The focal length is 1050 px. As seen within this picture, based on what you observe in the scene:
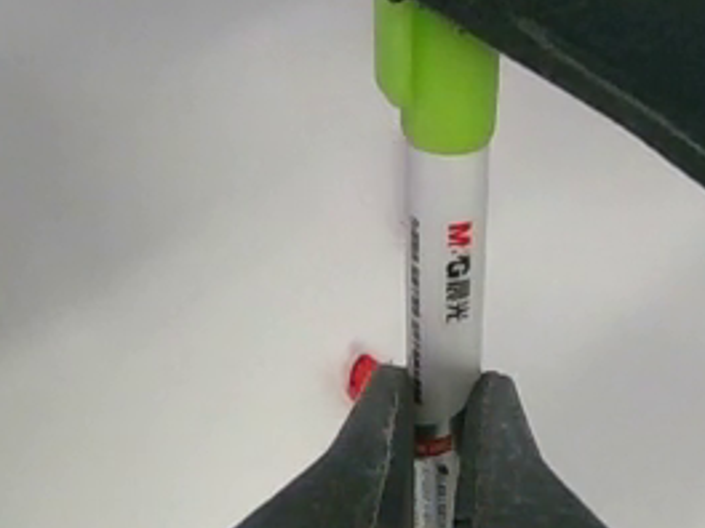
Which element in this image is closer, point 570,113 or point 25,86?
point 25,86

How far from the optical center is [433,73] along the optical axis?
0.11 metres

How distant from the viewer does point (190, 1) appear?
33.7 cm

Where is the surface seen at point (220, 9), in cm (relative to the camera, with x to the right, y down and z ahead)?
(-4.1, -8.1, 34.1)

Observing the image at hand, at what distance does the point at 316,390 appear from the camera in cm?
32.8

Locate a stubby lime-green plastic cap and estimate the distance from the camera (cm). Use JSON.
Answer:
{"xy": [452, 89], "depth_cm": 11.3}

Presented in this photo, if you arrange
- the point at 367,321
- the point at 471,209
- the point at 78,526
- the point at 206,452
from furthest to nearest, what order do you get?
the point at 367,321 > the point at 206,452 > the point at 78,526 > the point at 471,209

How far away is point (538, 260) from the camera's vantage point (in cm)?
38.1

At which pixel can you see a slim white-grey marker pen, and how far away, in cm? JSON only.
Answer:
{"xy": [449, 278], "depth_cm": 12.9}

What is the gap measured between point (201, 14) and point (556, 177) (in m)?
0.14

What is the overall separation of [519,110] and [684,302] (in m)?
0.10

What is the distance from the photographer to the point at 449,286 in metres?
0.13

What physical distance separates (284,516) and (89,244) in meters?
0.22

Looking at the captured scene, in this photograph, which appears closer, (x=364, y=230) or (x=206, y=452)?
(x=206, y=452)

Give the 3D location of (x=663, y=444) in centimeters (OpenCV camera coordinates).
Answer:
(12.0, 7.0, 39.1)

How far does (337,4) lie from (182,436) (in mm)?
155

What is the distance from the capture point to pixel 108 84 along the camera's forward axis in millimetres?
318

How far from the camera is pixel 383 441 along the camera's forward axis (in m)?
0.11

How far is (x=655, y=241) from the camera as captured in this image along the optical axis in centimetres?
41.2
